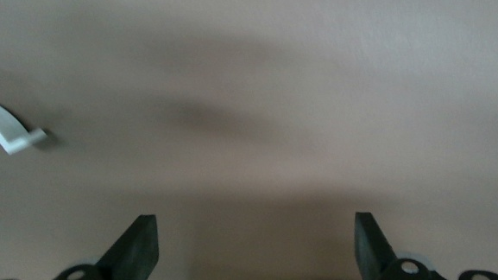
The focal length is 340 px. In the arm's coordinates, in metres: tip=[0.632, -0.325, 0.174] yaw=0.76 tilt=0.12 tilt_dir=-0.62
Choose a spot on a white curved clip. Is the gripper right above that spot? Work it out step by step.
White curved clip: at (15, 137)
Where the gripper would land: (264, 118)
Gap right in the image ≈ -0.242 m
Gap up in the image ≈ -0.009 m
Image right, in the arm's axes = (cos(yaw), sin(yaw)) = (cos(0.76), sin(0.76)) = (0.725, 0.689)
Image up, in the arm's axes = (-sin(yaw), cos(yaw)) = (-0.689, 0.725)
Move = gap right × image right + gap up × image up = -0.242 × (0.725, 0.689) + (-0.009) × (-0.689, 0.725) = (-0.169, -0.173) m
Goal = tip + move = (0.632, -0.325) + (-0.169, -0.173) = (0.463, -0.498) m
Length of the move = √((-0.169)² + (-0.173)²) = 0.242 m
Lined up (within 0.02 m)? 0.242 ≥ 0.02, so no
